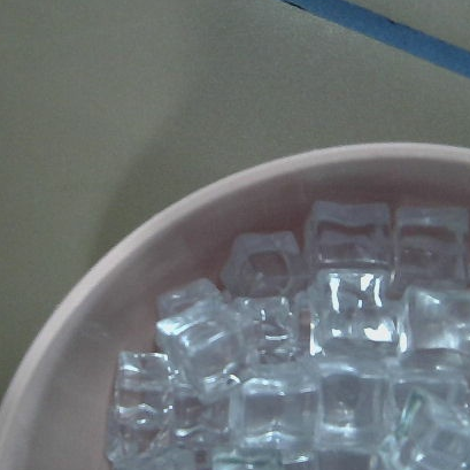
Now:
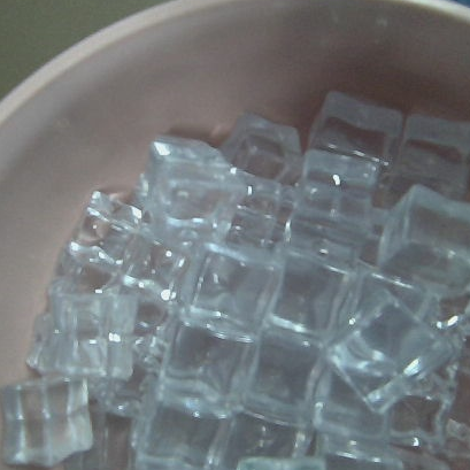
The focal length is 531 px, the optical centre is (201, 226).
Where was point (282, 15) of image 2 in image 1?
[257, 188]
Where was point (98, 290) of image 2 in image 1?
[153, 441]
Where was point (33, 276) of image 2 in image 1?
[91, 445]
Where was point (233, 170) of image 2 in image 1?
[243, 301]
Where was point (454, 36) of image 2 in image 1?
[422, 162]
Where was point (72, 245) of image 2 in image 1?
[118, 408]
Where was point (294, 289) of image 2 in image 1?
[335, 394]
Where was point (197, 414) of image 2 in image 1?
out of view
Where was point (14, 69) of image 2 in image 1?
[7, 226]
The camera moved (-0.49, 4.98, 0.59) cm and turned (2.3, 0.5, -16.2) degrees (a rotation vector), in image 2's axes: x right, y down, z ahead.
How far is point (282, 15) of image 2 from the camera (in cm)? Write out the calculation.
In image 1: (257, 188)
Lens distortion: small
Without the rotation = (257, 188) rotated by (-2.3, -0.5, 16.2) degrees = (258, 226)
Disparity in y = 226 - 15 = 211 px
Pixels from centre = 226 - 226 = 0 px
Depth = (focal length * move down - pixels from centre * move ahead) / disparity = (531 * 4.98 - 0 * 0.59) / 211 = (2644.38 - 0) / 211 = 2644.38 / 211 = 12.5 cm
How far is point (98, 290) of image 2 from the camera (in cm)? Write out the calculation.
In image 1: (153, 441)
Lens distortion: small
Without the rotation = (153, 441) rotated by (-2.3, -0.5, 16.2) degrees = (85, 443)
Disparity in y = 443 - 290 = 153 px
Pixels from centre = 443 - 226 = 217 px
Depth = (focal length * move down - pixels from centre * move ahead) / disparity = (531 * 4.98 - 217 * 0.59) / 153 = (2644.38 - 128.03) / 153 = 2516.35 / 153 = 16.4 cm
